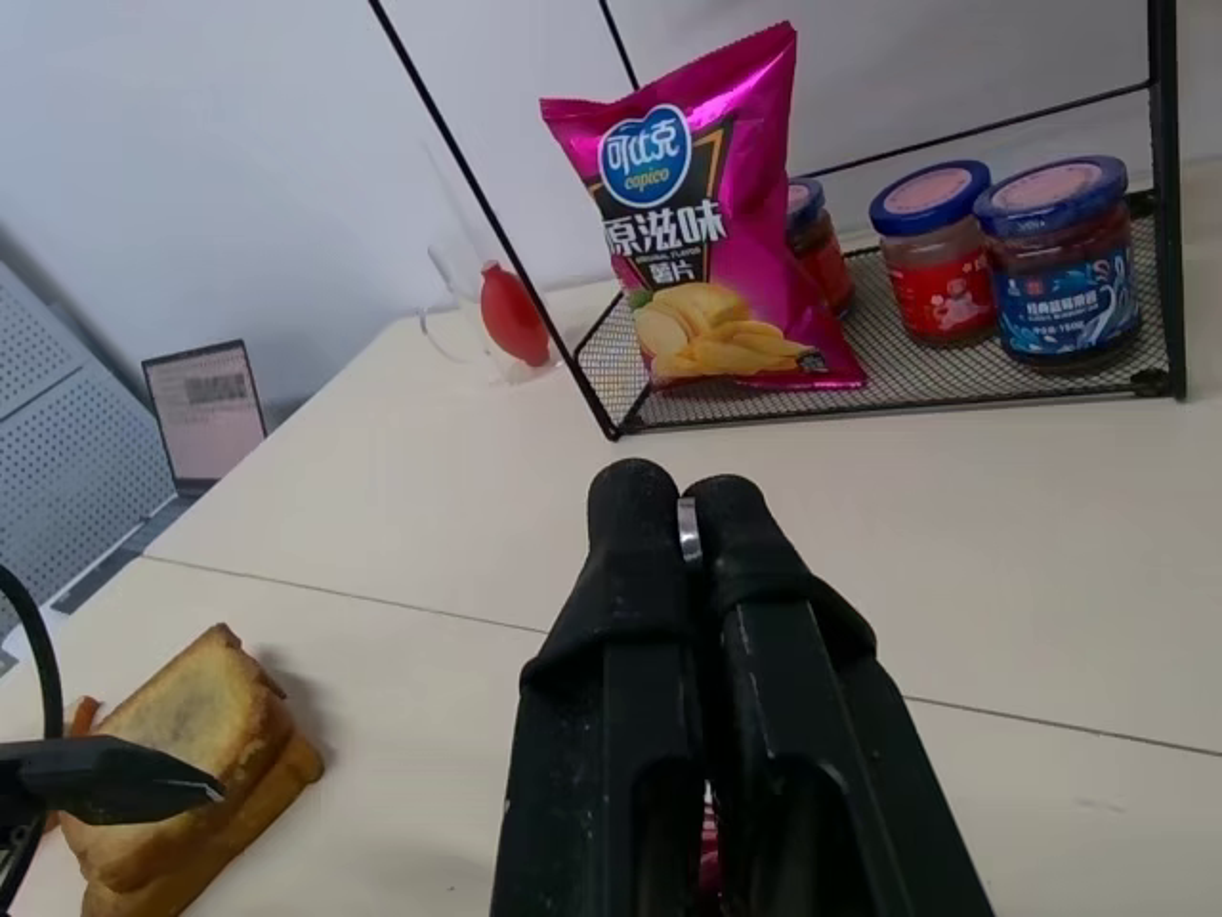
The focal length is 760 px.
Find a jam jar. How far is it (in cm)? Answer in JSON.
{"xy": [1054, 220], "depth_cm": 30.2}
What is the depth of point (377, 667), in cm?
39.6
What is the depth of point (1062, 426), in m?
0.324
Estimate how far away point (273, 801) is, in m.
0.336
